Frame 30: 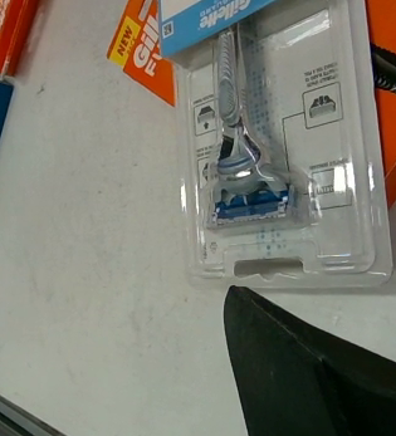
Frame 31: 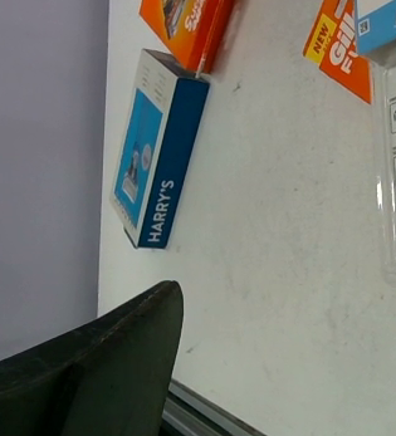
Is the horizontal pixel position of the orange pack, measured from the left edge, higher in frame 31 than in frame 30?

Yes

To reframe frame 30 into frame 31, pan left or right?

Left

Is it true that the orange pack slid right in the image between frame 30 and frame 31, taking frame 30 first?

Yes

